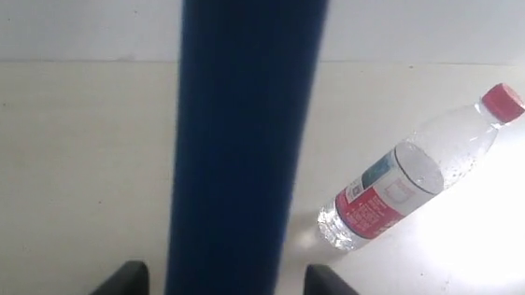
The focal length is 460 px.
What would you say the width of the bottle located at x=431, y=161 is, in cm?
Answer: 5.9 cm.
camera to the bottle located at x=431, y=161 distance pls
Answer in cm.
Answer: 41.6 cm.
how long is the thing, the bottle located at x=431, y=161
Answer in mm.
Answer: 225 mm.
